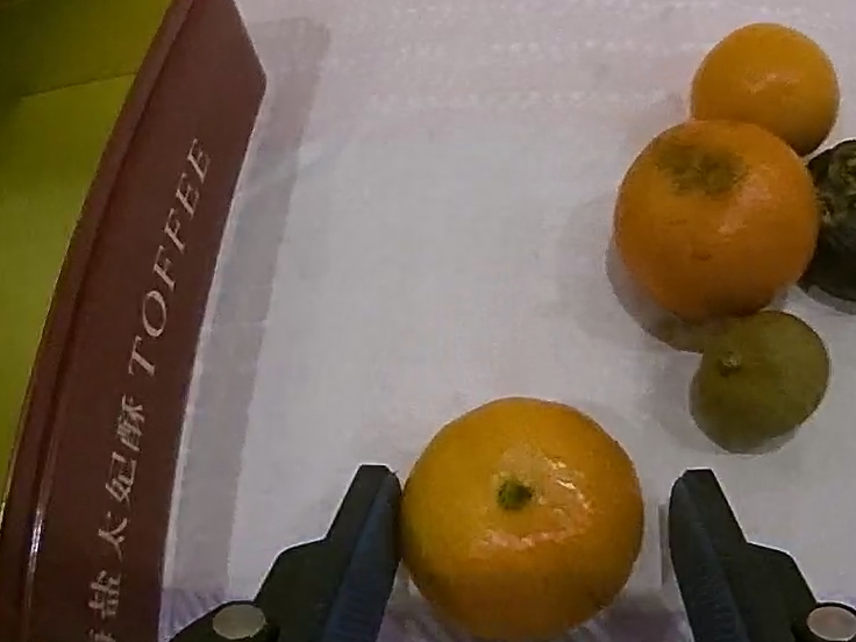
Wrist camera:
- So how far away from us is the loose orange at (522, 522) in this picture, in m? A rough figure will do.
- 0.10 metres
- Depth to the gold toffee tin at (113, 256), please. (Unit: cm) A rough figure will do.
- 12 centimetres
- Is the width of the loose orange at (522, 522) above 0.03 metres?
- yep
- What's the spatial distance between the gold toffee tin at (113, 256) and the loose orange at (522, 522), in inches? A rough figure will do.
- 4 inches
